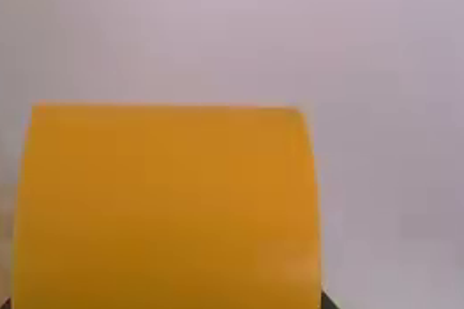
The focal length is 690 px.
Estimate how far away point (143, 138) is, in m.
0.08
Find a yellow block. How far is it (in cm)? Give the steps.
Pixel: (166, 299)
Opposite edges: (13, 300), (318, 300)
Apparent size = 318 - 13 = 305 px
True size ≈ 3.2 cm
Depth = focal length * true size / apparent size = 690 * 3.2 / 305 = 7.2 cm
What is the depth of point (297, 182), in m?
0.08
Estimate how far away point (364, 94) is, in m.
0.19
